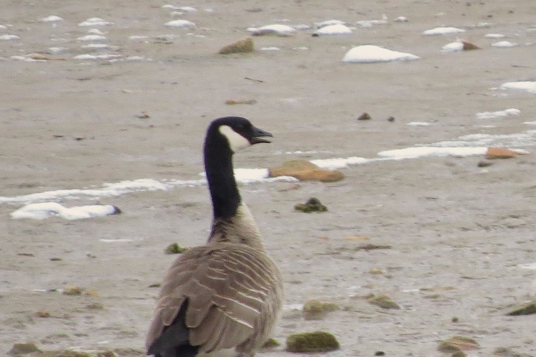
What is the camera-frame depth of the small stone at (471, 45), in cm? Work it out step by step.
Edge pixels: (462, 48), (480, 48)
Physical span across the view: about 24.6 cm
Span in pixels = 480 - 462 = 18 px
Focal length: about 2400 px
Depth = focal length * physical span / span in pixels = 2400 * 24.6 / 18 = 3280.0 cm
